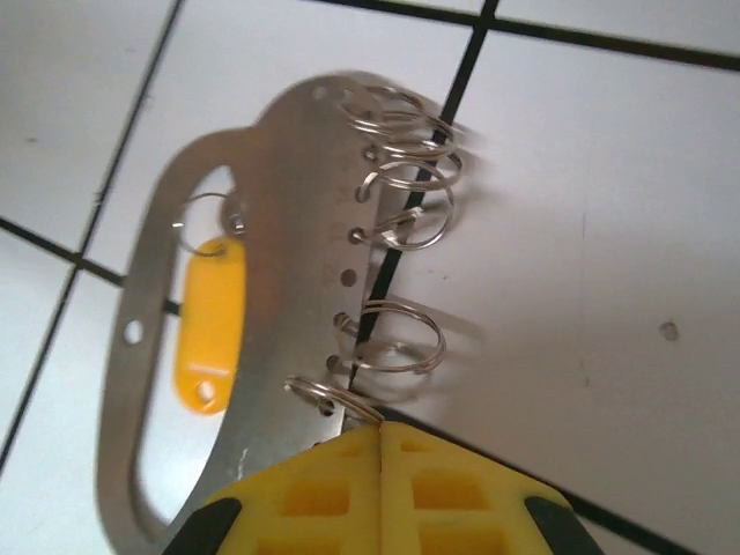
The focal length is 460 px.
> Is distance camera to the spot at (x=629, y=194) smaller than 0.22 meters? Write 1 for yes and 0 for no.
1
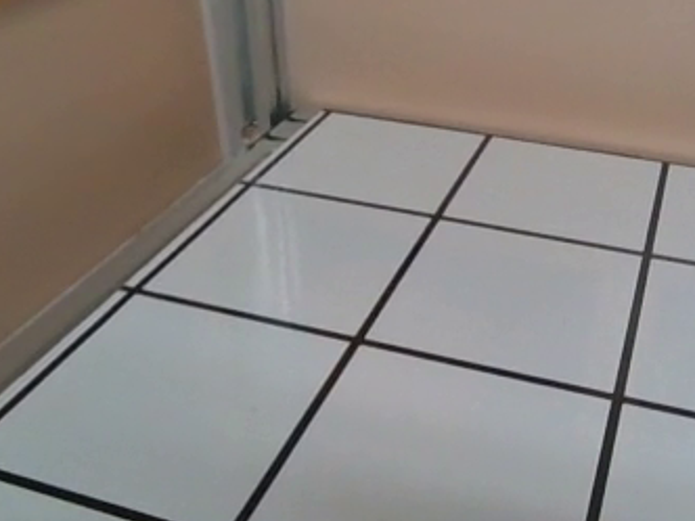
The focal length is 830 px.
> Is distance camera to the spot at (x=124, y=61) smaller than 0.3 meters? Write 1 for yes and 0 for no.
0
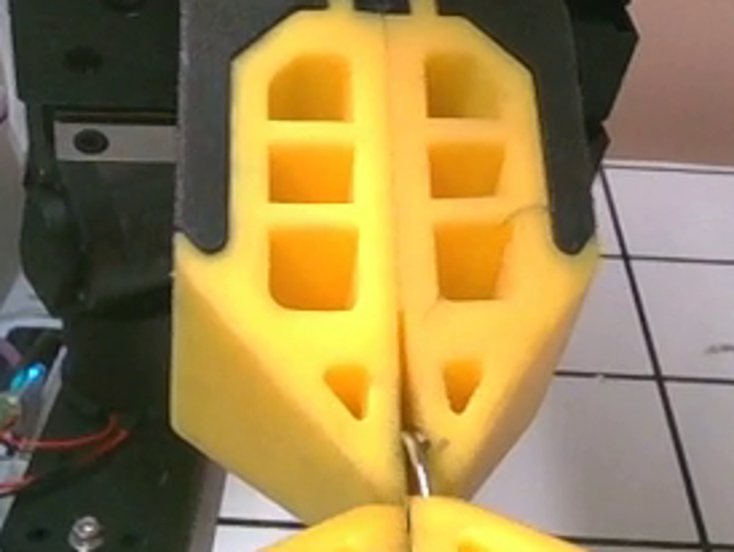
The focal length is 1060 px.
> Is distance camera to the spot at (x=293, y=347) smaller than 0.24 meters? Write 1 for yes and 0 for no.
1
